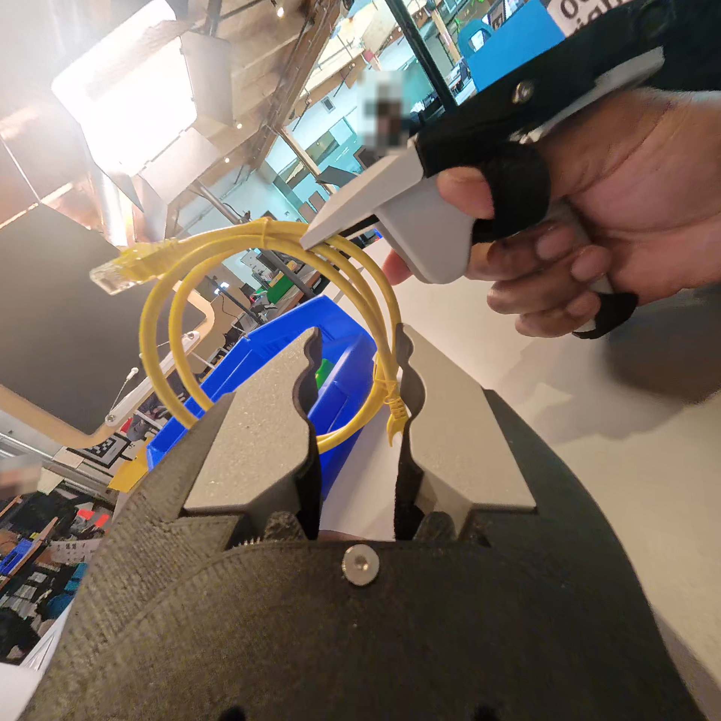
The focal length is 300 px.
Input: Work out which of the spot at (563, 492) and the spot at (199, 14) is closer to the camera. Return JSON.
Output: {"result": "spot at (563, 492)"}
Input: Which lies at the greater depth: the spot at (415, 560) or the spot at (189, 408)? Return JSON.
Output: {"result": "spot at (189, 408)"}
Input: Where along the depth axis is the spot at (161, 11), counting from the camera in millimeters? Return JSON.
Output: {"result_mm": 432}
Input: Estimate the true distance between the spot at (415, 560) and the spot at (199, 14). (in millimeters) Return JSON.
Output: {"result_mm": 5239}
Input: Where along the depth axis is the spot at (355, 364), counting from the camera in millimeters? Return JSON.
Output: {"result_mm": 292}
Input: Measure the spot at (355, 364) to the spot at (130, 228), straight line. (in millimeters) Return JSON.
Output: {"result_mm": 6364}
